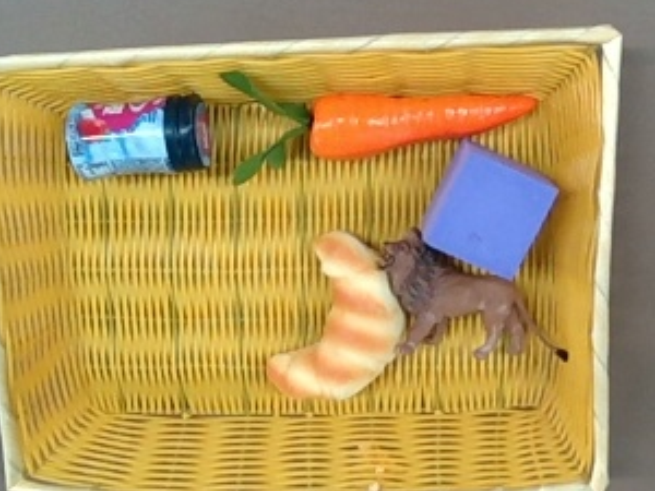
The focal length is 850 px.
(1) What's the depth to the point at (x=612, y=472)?
Solution: 573 millimeters
(2) what is distance of the point at (x=481, y=369) to the camera
Solution: 569 millimeters
(3) distance camera the point at (x=653, y=55)
Solution: 514 millimeters
(4) please estimate depth for the point at (x=75, y=138)
Solution: 522 millimeters
(5) Depth to the point at (x=204, y=134), please.
Solution: 540 millimeters
(6) From the camera, how far is the point at (x=99, y=358)?
Solution: 610 millimeters
(7) what depth is the point at (x=492, y=286) at
Solution: 533 millimeters
